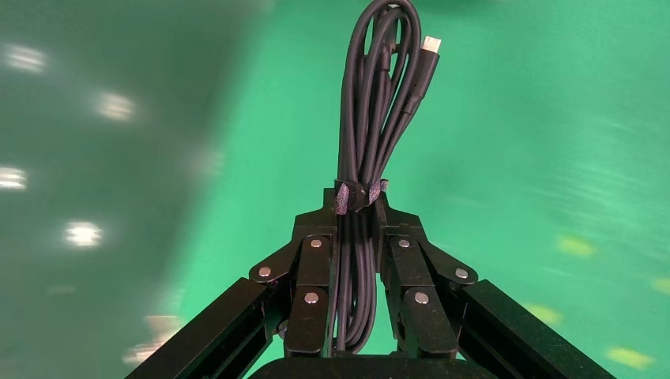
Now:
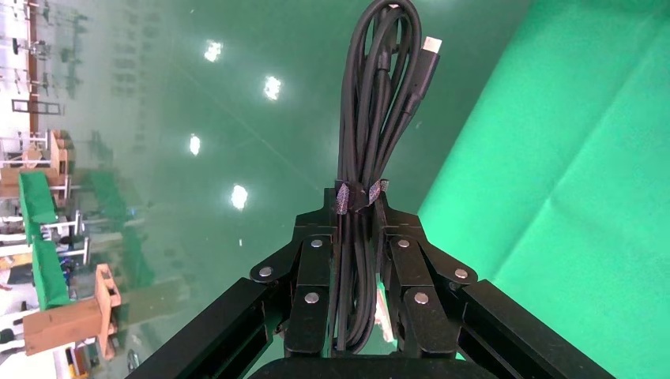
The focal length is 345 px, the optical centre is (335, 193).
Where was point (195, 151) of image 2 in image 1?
out of view
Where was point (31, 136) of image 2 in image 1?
out of view
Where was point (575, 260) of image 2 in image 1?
hidden
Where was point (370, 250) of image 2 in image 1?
moved
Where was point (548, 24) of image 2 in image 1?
[287, 22]
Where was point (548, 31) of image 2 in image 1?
[288, 29]
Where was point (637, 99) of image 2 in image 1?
hidden
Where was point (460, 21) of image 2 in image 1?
[211, 21]
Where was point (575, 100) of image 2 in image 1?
[319, 97]
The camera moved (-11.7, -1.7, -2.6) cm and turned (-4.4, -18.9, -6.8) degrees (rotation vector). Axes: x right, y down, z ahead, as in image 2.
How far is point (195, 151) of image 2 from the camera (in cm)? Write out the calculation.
In image 1: out of view, so can't triangulate
Depth by eye: about 81.9 cm
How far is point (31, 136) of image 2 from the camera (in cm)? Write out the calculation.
In image 1: out of view, so can't triangulate
Depth by eye: about 238.7 cm
